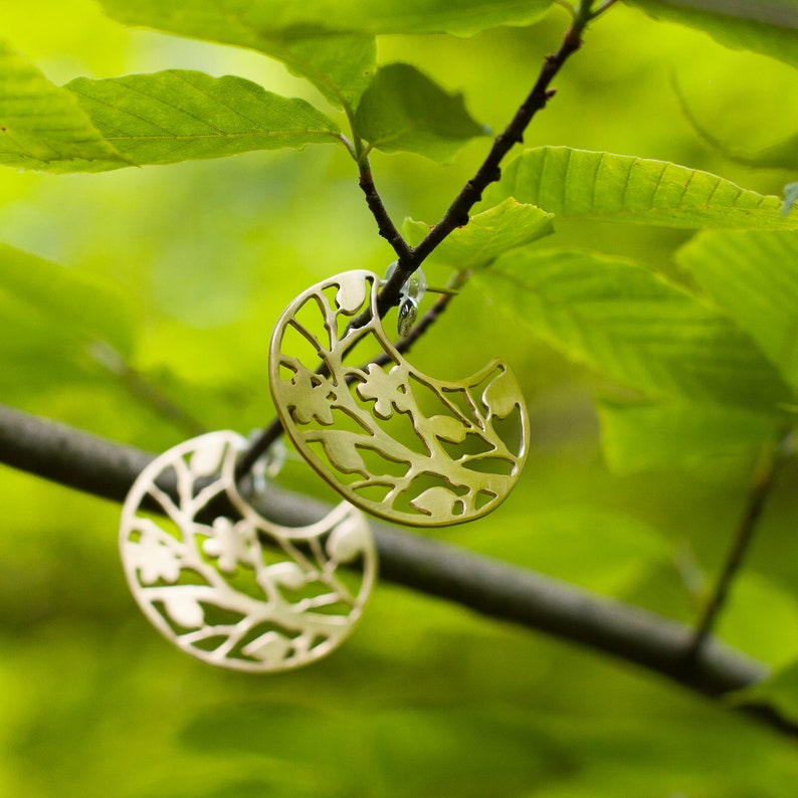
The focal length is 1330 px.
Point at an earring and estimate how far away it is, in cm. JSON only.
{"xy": [238, 564], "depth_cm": 23.3}
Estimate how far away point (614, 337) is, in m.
0.208
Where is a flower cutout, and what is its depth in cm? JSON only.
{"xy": [386, 390], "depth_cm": 16.7}
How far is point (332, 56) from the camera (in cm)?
15.3
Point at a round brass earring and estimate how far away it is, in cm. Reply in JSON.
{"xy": [392, 413], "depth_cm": 16.8}
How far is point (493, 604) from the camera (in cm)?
26.3
